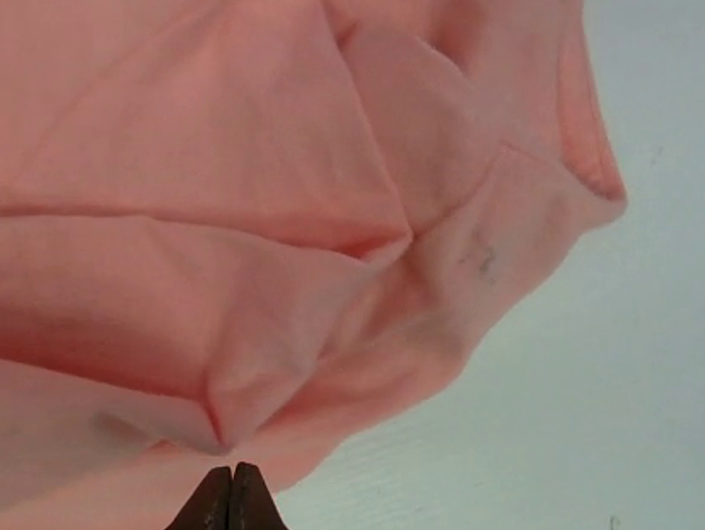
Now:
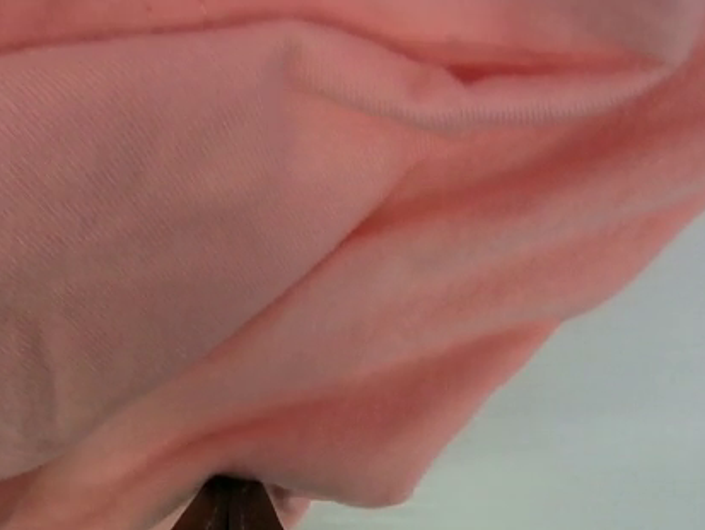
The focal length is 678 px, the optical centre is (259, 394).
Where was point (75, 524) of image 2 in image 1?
out of view
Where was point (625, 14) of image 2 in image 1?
out of view
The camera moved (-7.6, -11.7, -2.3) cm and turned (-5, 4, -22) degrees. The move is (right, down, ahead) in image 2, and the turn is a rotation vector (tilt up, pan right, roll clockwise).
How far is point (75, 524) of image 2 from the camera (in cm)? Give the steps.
In image 1: out of view, so can't triangulate
Depth: about 13.2 cm
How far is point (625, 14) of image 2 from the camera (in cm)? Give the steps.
In image 1: out of view, so can't triangulate
Depth: about 8.9 cm
